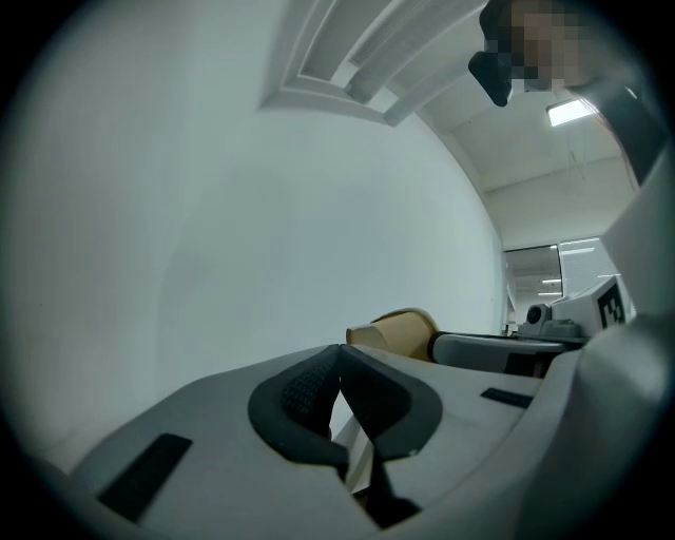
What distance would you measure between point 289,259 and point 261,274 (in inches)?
3.10

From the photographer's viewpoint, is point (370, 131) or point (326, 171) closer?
point (326, 171)

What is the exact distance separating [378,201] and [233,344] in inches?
24.67

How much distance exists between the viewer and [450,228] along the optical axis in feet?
2.851

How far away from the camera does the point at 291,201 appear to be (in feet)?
1.320

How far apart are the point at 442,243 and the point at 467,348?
87.0 centimetres

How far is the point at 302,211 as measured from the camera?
415mm

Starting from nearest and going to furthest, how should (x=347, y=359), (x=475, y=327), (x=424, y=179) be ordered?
(x=347, y=359)
(x=424, y=179)
(x=475, y=327)

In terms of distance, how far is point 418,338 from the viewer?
11.2cm

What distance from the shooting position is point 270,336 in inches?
13.99

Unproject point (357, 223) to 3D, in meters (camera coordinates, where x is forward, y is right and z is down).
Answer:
(0.499, 0.058, -0.148)

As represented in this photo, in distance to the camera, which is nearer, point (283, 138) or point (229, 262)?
point (229, 262)

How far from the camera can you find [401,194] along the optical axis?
24.92 inches

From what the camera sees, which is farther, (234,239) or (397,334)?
(234,239)

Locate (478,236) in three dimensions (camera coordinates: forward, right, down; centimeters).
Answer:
(123.6, 134.8, -31.1)

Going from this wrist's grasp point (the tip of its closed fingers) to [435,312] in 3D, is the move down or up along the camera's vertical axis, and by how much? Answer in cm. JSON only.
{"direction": "down", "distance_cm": 15.7}

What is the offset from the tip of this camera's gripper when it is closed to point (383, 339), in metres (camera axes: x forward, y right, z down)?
(0.009, 0.028, 0.003)

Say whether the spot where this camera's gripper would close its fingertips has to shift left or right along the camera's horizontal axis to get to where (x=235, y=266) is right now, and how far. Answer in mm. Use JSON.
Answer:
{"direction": "left", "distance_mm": 244}

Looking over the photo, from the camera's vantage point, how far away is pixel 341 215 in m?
0.473

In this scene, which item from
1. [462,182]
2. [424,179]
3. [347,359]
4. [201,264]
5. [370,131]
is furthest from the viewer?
[462,182]

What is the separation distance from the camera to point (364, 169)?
541 mm

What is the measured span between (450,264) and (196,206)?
1.126m

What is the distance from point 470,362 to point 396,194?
0.670 m

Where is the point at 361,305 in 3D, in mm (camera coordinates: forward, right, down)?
(482, 69, 113)

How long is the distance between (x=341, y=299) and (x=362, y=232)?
22.3cm

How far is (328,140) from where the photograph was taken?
0.476m

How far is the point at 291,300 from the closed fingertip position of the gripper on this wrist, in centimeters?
30.5
